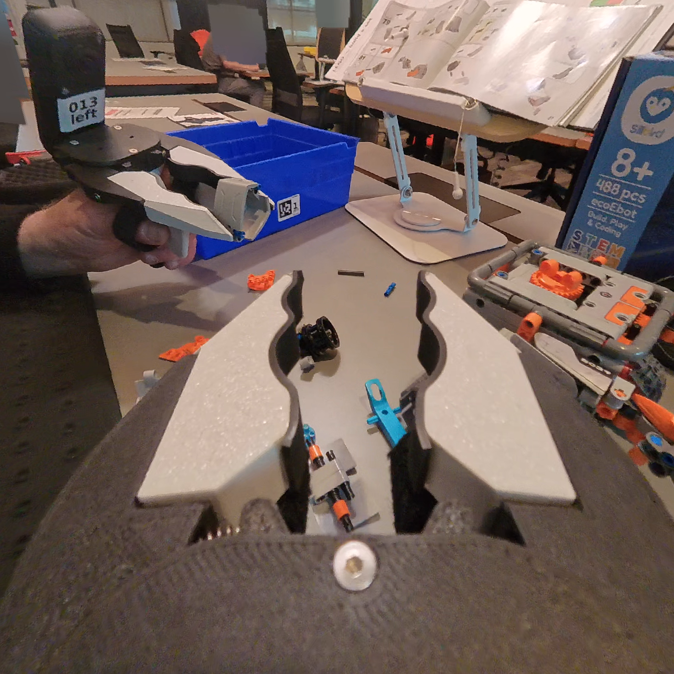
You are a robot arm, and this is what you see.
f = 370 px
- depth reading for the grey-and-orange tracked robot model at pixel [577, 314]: 19 cm
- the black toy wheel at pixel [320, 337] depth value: 31 cm
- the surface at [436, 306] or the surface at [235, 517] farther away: The surface at [436, 306]
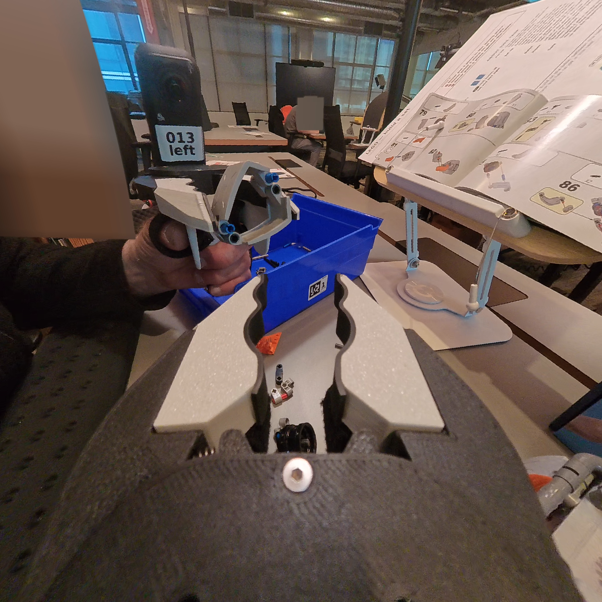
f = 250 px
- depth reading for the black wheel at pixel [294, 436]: 21 cm
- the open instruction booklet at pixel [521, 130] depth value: 27 cm
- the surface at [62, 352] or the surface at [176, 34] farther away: The surface at [176, 34]
